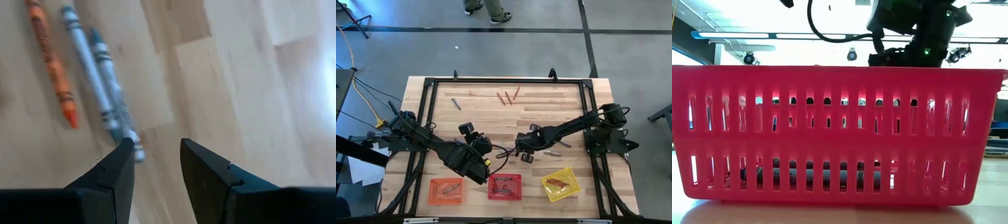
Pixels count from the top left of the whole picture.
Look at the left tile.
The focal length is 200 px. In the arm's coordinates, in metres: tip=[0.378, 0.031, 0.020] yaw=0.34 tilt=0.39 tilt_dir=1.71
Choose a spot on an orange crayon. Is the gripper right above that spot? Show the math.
Orange crayon: pixel (52, 61)
Where the gripper would land: (153, 140)
Gap right in the picture ≈ -0.064 m
Gap up in the picture ≈ 0.050 m
Picture right, in the arm's axes = (cos(yaw), sin(yaw)) = (cos(0.34), sin(0.34)) = (0.943, 0.333)
Picture up, in the arm's axes = (-sin(yaw), cos(yaw)) = (-0.333, 0.943)
Move = gap right × picture right + gap up × picture up = -0.064 × (0.943, 0.333) + 0.050 × (-0.333, 0.943) = (-0.077, 0.026) m
Target = tip + move = (0.378, 0.031) + (-0.077, 0.026) = (0.301, 0.057) m
Length of the move = √((-0.077)² + 0.026²) = 0.081 m
Lined up (within 0.02 m)? 0.081 ≥ 0.02, so no
